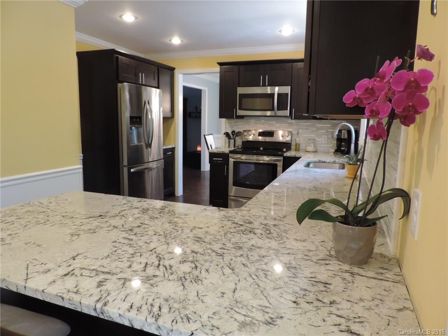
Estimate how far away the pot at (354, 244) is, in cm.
102.7
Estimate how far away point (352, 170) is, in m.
2.425
